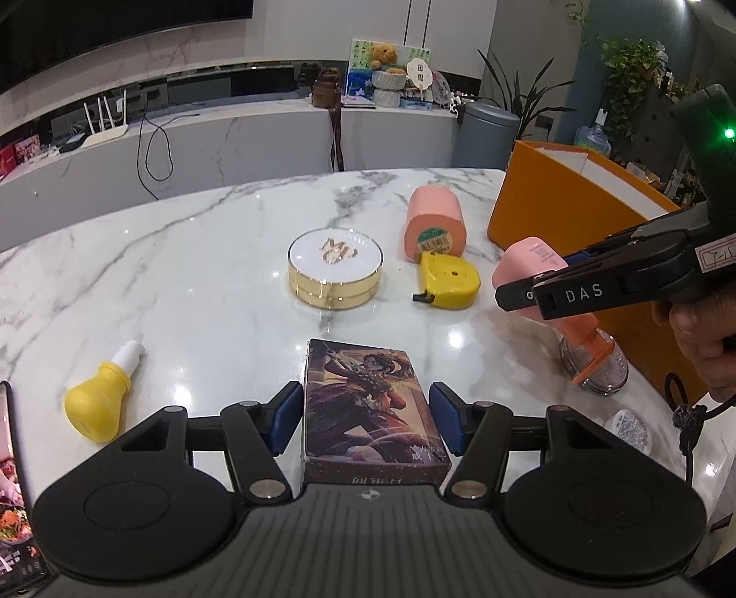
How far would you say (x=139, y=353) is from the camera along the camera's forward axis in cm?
20.3

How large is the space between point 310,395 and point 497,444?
0.257 ft

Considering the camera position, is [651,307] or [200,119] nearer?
[651,307]

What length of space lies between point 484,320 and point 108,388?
0.28 metres

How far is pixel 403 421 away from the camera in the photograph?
12.7cm

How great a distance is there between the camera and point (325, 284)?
245mm

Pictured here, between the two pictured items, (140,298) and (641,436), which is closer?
(641,436)

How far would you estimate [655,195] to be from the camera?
12.81 inches

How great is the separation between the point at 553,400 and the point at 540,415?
0.066ft

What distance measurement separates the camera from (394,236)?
348mm

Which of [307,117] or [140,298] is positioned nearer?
[140,298]

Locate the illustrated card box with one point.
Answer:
(368, 405)

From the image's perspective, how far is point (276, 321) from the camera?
248 millimetres

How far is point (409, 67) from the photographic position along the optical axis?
1288 mm

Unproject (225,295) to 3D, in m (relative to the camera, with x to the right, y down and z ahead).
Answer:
(-0.117, -0.009, 0.262)

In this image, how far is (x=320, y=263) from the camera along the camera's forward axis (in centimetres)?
25.7

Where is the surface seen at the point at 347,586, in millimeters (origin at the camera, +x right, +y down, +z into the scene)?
(-3, 42, 39)

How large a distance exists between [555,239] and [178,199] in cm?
43.4
